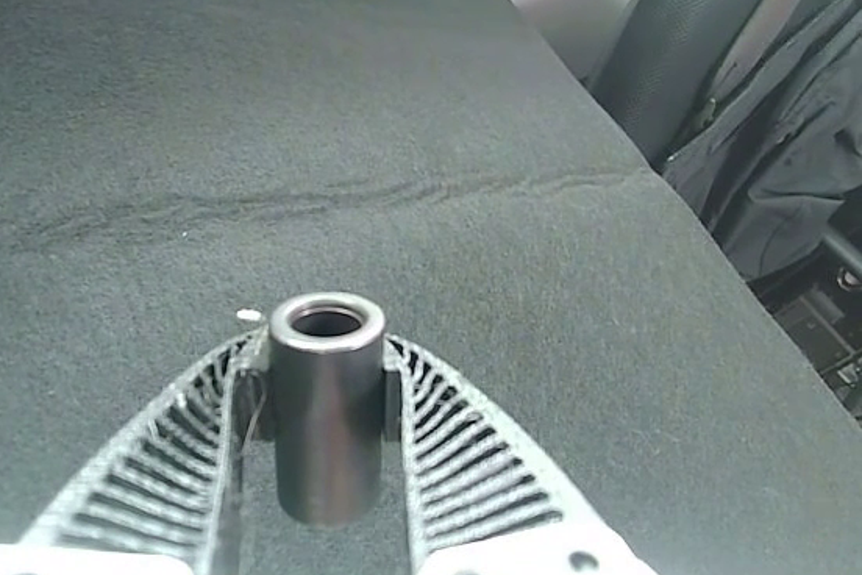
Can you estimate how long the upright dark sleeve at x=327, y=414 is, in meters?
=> About 0.041 m.
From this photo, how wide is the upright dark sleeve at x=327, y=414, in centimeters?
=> roughly 2.0 cm
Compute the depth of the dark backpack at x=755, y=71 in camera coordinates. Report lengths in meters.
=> That's 0.709 m.
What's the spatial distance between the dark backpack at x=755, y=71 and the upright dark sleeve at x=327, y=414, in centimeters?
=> They're about 74.0 cm apart.
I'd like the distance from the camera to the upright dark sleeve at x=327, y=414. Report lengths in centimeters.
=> 11.9 cm.
